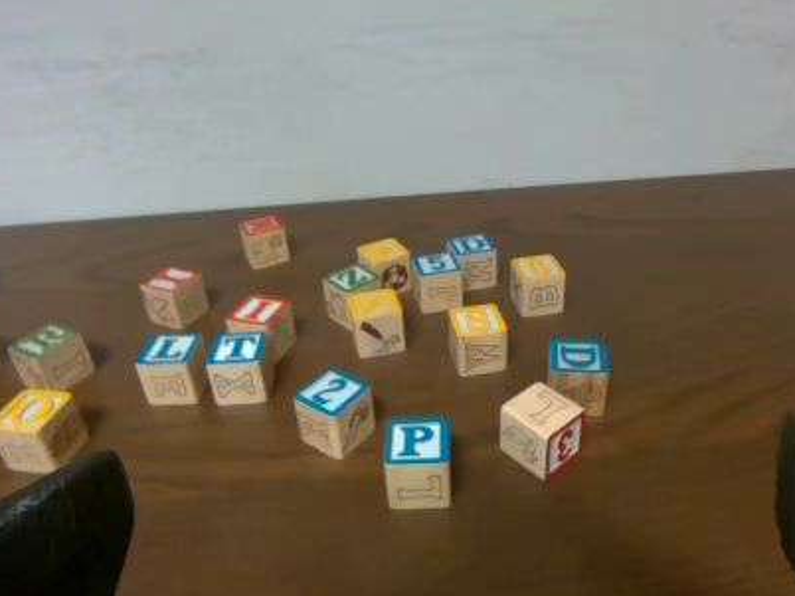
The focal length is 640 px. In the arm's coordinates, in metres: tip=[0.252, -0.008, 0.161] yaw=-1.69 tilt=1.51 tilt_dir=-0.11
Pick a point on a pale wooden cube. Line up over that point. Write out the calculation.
Pale wooden cube: pixel (333, 404)
Going straight down, the gripper lands: below the picture
Offset right in the picture ~ -0.068 m
Offset up in the picture ~ 0.186 m
Picture right, in the arm's axes = (cos(yaw), sin(yaw)) = (cos(-1.69), sin(-1.69)) = (-0.119, -0.993)
Picture up, in the arm's axes = (-sin(yaw), cos(yaw)) = (0.993, -0.119)
Move = offset right * picture right + offset up * picture up = -0.068 * (-0.119, -0.993) + 0.186 * (0.993, -0.119) = (0.193, 0.045) m
Goal = tip + move = (0.252, -0.008) + (0.193, 0.045) = (0.445, 0.037) m
Distance to move = sqrt(0.193**2 + 0.045**2) = 0.198 m
Already lined up (within 0.02 m)? 0.198 >= 0.02, so no
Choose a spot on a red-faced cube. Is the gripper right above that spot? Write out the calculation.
Red-faced cube: pixel (264, 313)
Going straight down, the gripper lands: below the picture
Offset right in the picture ~ -0.125 m
Offset up in the picture ~ 0.272 m
Picture right, in the arm's axes = (cos(yaw), sin(yaw)) = (cos(-1.69), sin(-1.69)) = (-0.119, -0.993)
Picture up, in the arm's axes = (-sin(yaw), cos(yaw)) = (0.993, -0.119)
Move = offset right * picture right + offset up * picture up = -0.125 * (-0.119, -0.993) + 0.272 * (0.993, -0.119) = (0.285, 0.092) m
Goal = tip + move = (0.252, -0.008) + (0.285, 0.092) = (0.537, 0.084) m
Distance to move = sqrt(0.285**2 + 0.092**2) = 0.299 m
Lined up (within 0.02 m)? 0.299 >= 0.02, so no
